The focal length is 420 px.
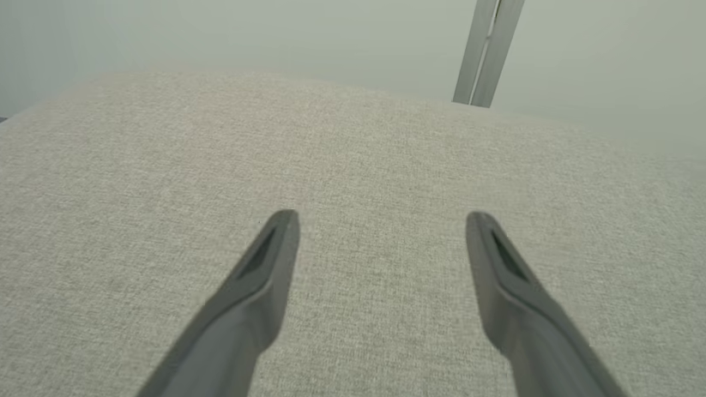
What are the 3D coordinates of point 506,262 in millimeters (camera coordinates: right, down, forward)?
(33, 14, 87)

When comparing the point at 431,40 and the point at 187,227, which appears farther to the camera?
the point at 431,40

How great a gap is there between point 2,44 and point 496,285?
1.087 metres

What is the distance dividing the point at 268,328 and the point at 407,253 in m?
0.171

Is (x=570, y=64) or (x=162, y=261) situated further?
(x=570, y=64)

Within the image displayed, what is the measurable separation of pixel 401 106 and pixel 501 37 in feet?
1.337

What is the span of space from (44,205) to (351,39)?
60.4 centimetres

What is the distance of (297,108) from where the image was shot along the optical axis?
15.56 inches

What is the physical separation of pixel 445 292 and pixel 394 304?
3.0 cm

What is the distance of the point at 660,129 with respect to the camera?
0.778 meters

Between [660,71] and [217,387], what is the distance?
0.911 m

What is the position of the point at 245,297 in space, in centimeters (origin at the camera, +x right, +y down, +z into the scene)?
(-2.0, 1.9, 8.1)

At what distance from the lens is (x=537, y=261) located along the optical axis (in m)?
0.251

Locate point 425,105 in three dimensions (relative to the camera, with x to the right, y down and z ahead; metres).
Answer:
(0.079, -0.101, 0.448)

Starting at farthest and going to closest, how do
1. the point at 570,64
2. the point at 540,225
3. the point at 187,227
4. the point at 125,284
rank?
1. the point at 570,64
2. the point at 540,225
3. the point at 187,227
4. the point at 125,284

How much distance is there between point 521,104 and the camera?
78.6 centimetres

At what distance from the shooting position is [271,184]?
0.949 ft

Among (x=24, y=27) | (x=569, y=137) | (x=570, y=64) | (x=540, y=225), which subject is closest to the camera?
(x=540, y=225)

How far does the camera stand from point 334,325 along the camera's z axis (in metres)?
0.207

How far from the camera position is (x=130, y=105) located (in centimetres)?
37.8

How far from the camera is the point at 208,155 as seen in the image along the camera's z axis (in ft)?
1.031

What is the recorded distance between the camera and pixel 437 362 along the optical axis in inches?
7.73

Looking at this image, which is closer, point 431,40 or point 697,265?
point 697,265
